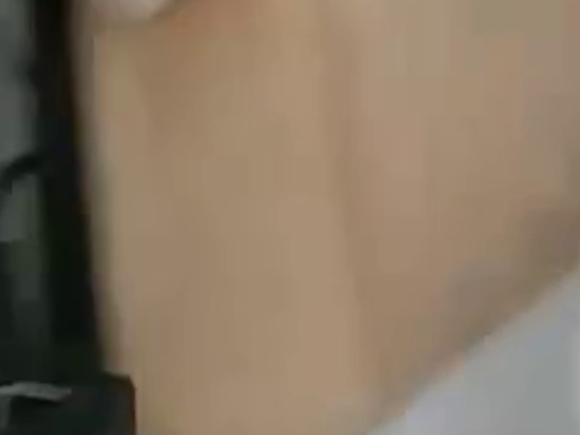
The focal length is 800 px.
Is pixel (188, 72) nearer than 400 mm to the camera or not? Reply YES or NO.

YES

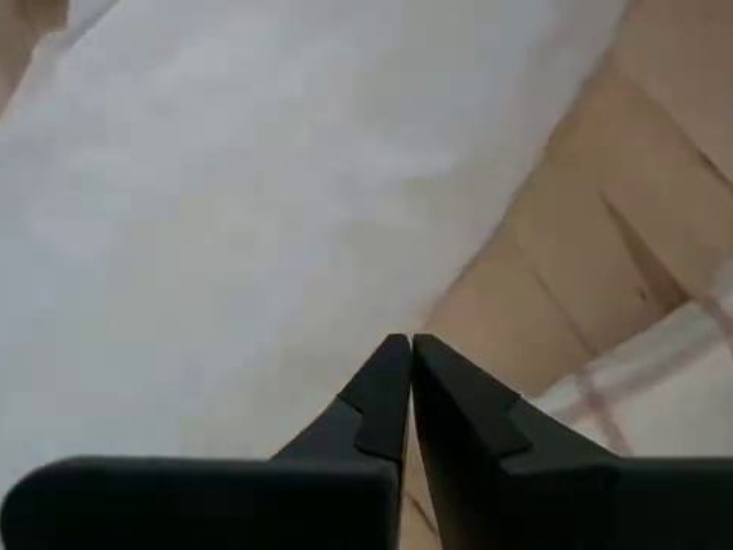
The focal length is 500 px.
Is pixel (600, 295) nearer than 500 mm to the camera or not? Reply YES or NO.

YES

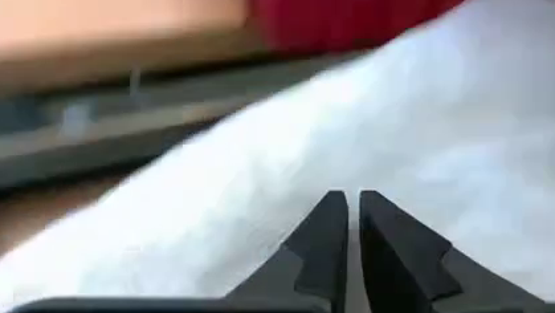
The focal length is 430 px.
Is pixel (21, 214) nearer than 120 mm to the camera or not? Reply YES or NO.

NO

